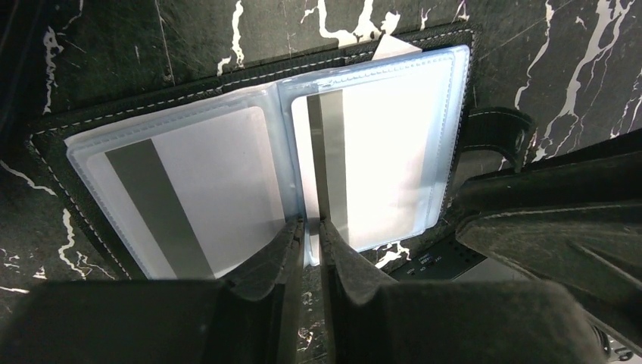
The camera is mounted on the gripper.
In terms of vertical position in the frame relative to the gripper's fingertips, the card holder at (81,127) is further up.
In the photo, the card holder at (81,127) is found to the left of the gripper.
